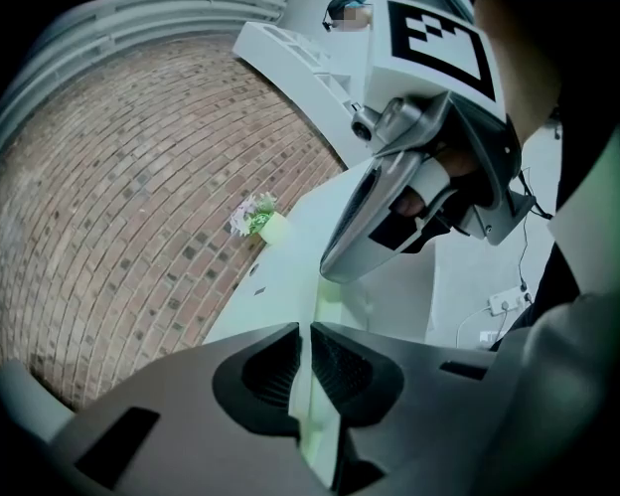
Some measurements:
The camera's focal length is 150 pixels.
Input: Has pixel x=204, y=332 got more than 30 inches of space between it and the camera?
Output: no
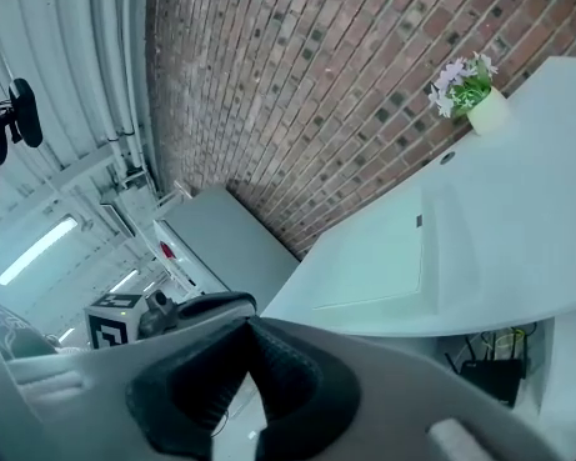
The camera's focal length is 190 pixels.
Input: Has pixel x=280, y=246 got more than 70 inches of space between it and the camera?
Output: no
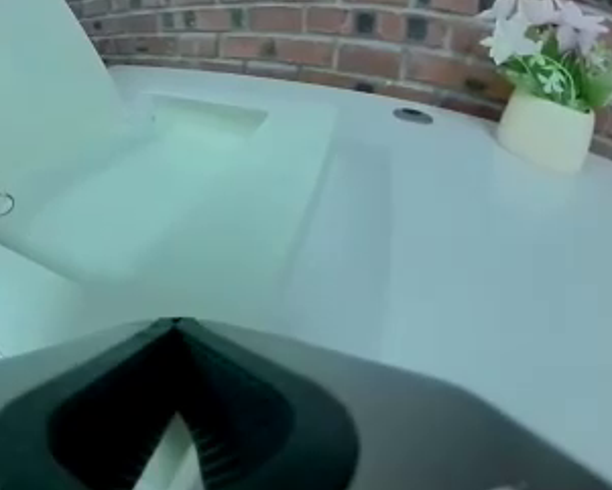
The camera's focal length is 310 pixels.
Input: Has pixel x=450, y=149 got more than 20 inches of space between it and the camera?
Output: no
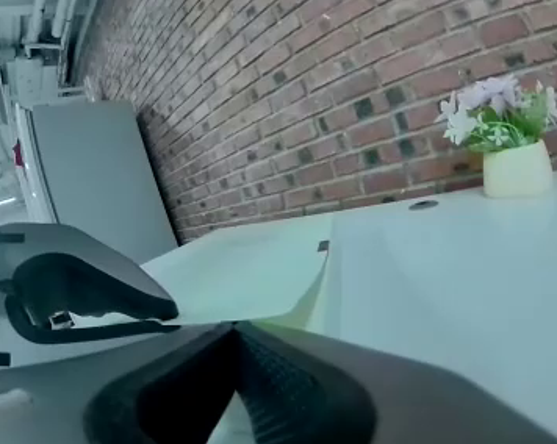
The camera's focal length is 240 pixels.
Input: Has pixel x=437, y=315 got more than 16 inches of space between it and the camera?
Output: no
